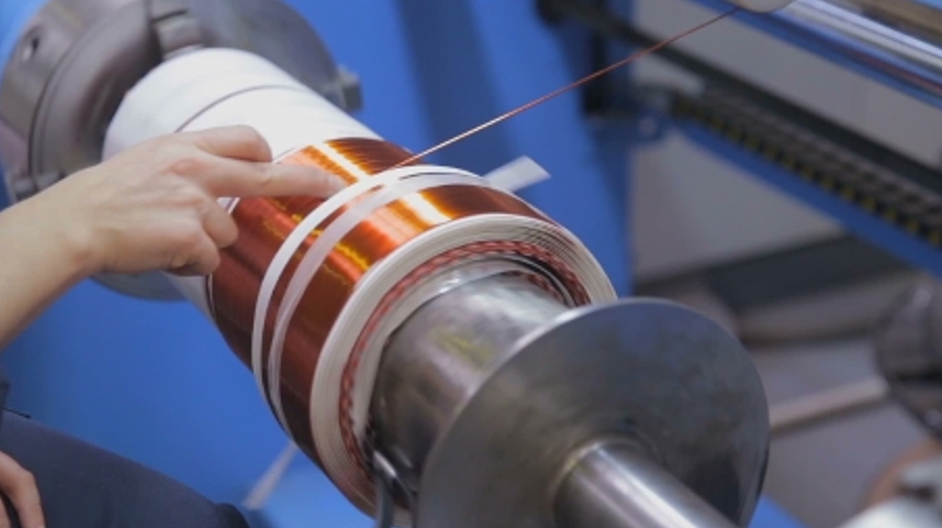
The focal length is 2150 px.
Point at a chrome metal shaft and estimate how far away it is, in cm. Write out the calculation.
Pixel: (450, 360)
Endpoints: (381, 439), (520, 279)
Span in pixels = sqrt((520 - 381)^2 + (439 - 279)^2) = 212 px
Physical span ≈ 12.4 cm
Distance from the camera = focal length * physical span / span in pixels = 2150 * 12.4 / 212 = 125.8 cm
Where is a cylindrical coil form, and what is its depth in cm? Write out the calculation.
Pixel: (342, 246)
Endpoints: (146, 80), (462, 337)
Span in pixels = sqrt((462 - 146)^2 + (337 - 80)^2) = 407 px
Physical span ≈ 25.3 cm
Distance from the camera = focal length * physical span / span in pixels = 2150 * 25.3 / 407 = 133.6 cm
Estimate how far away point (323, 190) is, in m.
1.38
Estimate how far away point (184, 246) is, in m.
1.36
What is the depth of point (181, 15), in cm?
167.8
